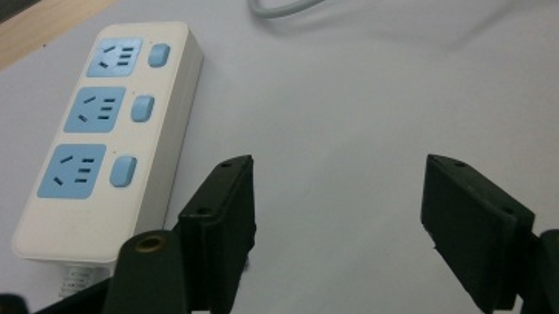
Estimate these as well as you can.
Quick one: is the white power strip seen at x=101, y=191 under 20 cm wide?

Yes.

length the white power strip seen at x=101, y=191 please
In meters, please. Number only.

0.163

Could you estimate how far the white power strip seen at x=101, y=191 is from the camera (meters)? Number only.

0.187

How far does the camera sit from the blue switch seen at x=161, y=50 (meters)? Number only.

0.224

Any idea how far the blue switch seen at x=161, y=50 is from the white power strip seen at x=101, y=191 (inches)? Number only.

3.9

